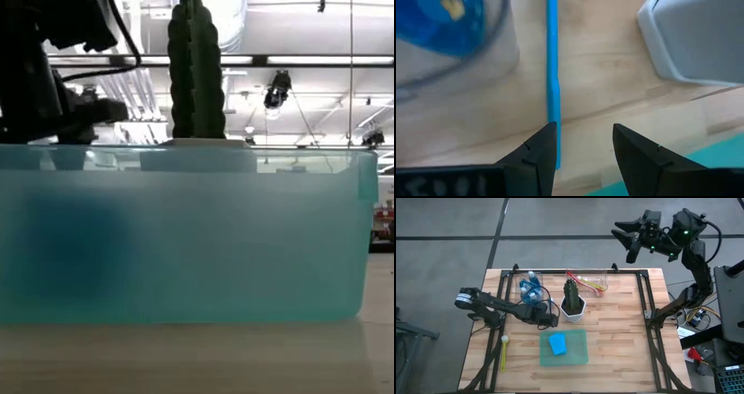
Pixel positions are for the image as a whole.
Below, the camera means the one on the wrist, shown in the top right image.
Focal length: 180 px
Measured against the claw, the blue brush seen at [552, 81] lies left.
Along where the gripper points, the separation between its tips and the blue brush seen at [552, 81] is 5 cm.
